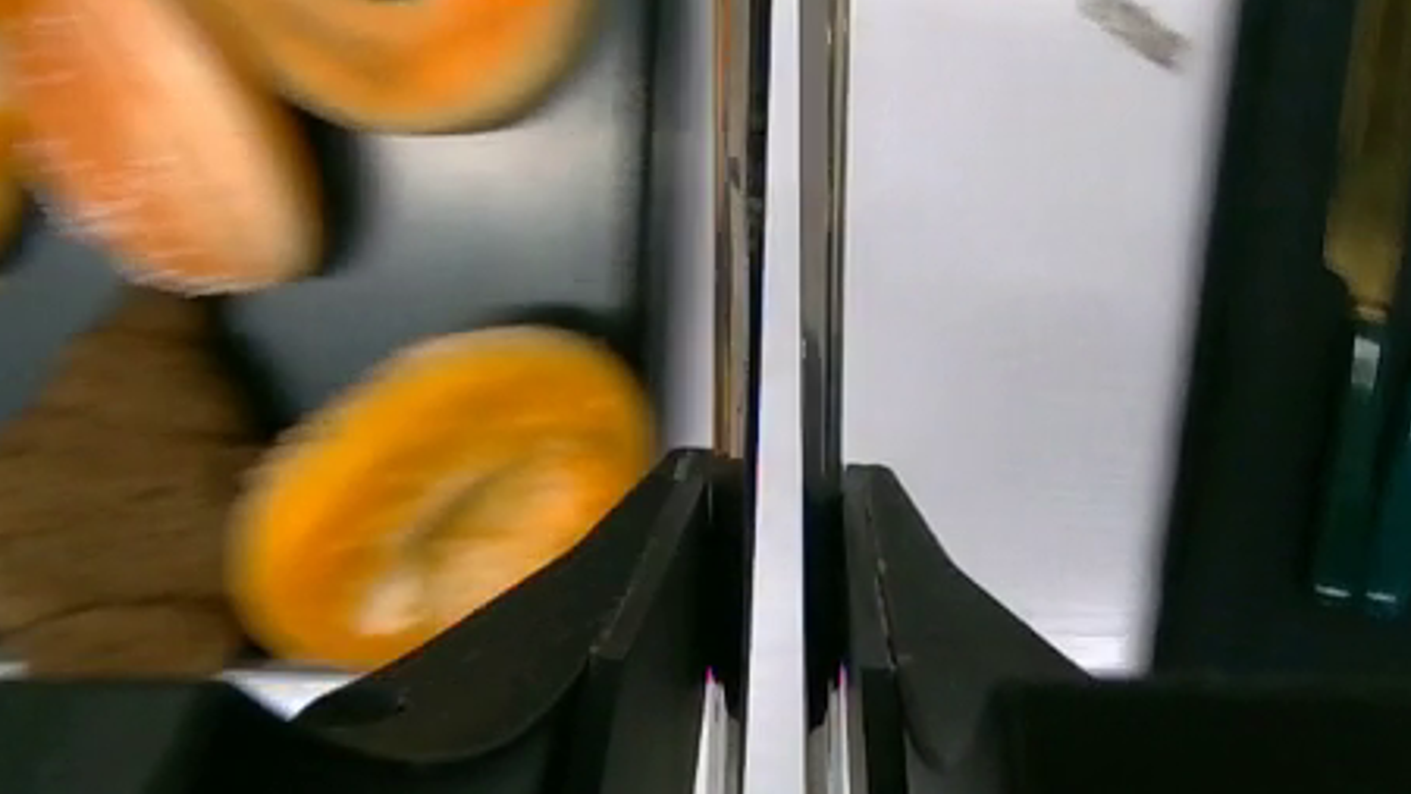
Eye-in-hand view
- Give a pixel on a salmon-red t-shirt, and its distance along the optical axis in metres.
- not in this picture
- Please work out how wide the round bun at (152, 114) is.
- ~0.048 metres
